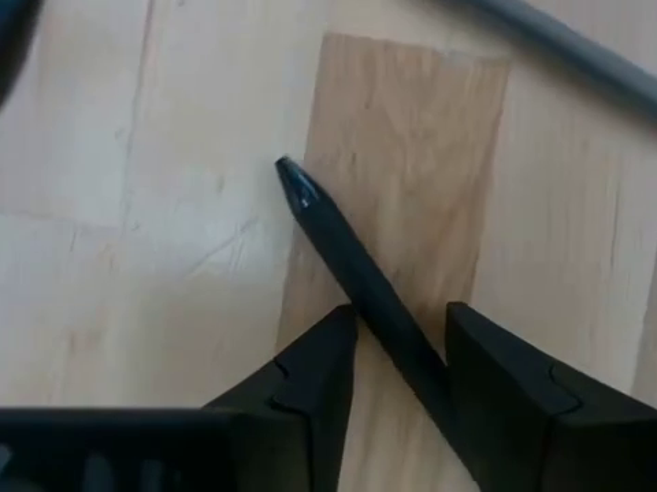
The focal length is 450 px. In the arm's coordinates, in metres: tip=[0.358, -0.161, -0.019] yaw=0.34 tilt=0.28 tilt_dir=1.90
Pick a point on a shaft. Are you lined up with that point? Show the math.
Shaft: at (393, 334)
Where the gripper would land: (402, 327)
Gap right in the picture: about -0.003 m
Gap up in the picture: about 0.003 m
Picture right, in the arm's axes = (cos(yaw), sin(yaw)) = (cos(0.34), sin(0.34)) = (0.943, 0.333)
Picture up, in the arm's axes = (-sin(yaw), cos(yaw)) = (-0.333, 0.943)
Move = gap right * picture right + gap up * picture up = -0.003 * (0.943, 0.333) + 0.003 * (-0.333, 0.943) = (-0.004, 0.002) m
New position = tip + move = (0.358, -0.161) + (-0.004, 0.002) = (0.354, -0.159) m
Length of the move = sqrt((-0.004)^2 + 0.002^2) = 0.004 m
Lined up (within 0.02 m)? 0.004 < 0.02, so yes
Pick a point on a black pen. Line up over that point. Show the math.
Black pen: at (345, 260)
Where the gripper would land: (402, 327)
Gap right in the picture: about -0.013 m
Gap up in the picture: about 0.018 m
Picture right, in the arm's axes = (cos(yaw), sin(yaw)) = (cos(0.34), sin(0.34)) = (0.943, 0.333)
Picture up, in the arm's axes = (-sin(yaw), cos(yaw)) = (-0.333, 0.943)
Move = gap right * picture right + gap up * picture up = -0.013 * (0.943, 0.333) + 0.018 * (-0.333, 0.943) = (-0.018, 0.013) m
New position = tip + move = (0.358, -0.161) + (-0.018, 0.013) = (0.340, -0.148) m
Length of the move = sqrt((-0.018)^2 + 0.013^2) = 0.022 m
Lined up to begin with (within 0.02 m)? 0.022 >= 0.02, so no
